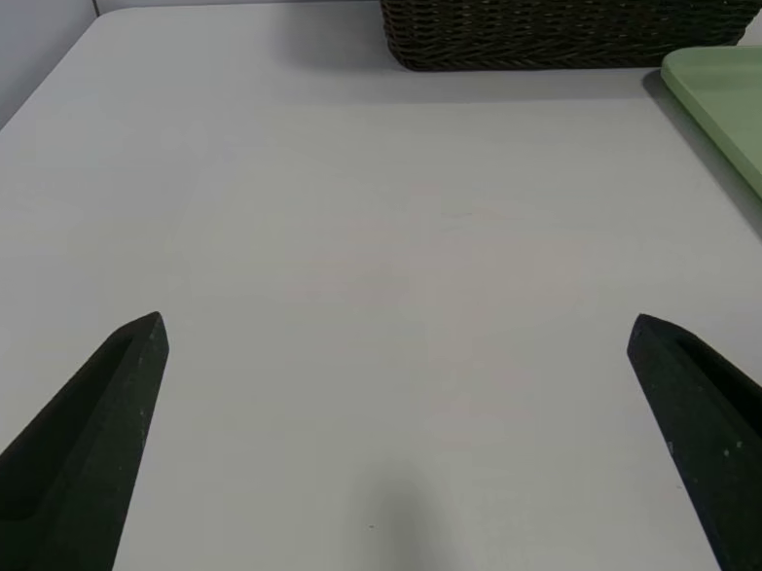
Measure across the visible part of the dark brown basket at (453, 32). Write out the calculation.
Real size ≈ 23.7 cm
Opposite edges: (386, 32), (743, 32)
Size in pixels = 743 − 386 = 357 px
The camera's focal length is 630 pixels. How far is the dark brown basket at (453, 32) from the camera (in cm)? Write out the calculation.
Depth = focal length × real size ÷ size in pixels = 630 × 23.7 ÷ 357 = 41.8 cm
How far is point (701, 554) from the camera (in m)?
0.181
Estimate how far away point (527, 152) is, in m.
0.352
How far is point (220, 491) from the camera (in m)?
0.201
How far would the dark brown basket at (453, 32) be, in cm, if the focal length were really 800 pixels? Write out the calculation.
Depth = focal length × real size ÷ size in pixels = 800 × 23.7 ÷ 357 = 53.1 cm
